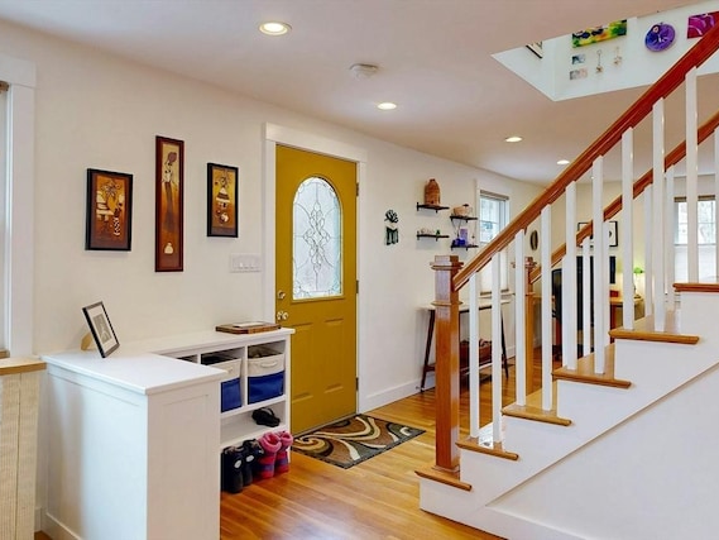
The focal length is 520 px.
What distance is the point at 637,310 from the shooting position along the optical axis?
6.26 m

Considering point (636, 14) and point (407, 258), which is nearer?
point (636, 14)

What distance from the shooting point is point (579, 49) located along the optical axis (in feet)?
10.9

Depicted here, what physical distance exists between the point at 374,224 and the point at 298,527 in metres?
2.54

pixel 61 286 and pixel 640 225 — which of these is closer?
pixel 61 286

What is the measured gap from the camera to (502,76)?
2935 mm

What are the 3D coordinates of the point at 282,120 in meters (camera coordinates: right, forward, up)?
(-0.53, 3.51, 1.02)

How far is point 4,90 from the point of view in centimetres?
227

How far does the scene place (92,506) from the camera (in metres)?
2.11

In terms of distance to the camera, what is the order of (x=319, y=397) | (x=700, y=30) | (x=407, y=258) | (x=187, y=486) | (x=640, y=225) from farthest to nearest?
(x=640, y=225)
(x=407, y=258)
(x=319, y=397)
(x=700, y=30)
(x=187, y=486)

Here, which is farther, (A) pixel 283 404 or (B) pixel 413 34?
(A) pixel 283 404

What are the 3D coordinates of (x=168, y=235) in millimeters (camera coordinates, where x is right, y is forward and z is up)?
(-1065, 2865, 190)

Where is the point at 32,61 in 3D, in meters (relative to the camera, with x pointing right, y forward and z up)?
(-1.50, 2.34, 0.95)

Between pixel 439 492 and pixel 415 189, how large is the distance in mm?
2965

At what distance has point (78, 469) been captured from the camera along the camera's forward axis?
2.19 metres

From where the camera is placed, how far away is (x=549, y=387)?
2.25 m

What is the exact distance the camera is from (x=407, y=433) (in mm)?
3750

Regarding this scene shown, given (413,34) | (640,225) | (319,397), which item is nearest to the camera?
(413,34)

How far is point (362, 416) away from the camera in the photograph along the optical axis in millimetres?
4129

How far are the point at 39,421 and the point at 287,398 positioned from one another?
1.32m

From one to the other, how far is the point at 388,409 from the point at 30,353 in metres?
2.78

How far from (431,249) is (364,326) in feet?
4.40

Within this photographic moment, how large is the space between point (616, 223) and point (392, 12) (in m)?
5.61
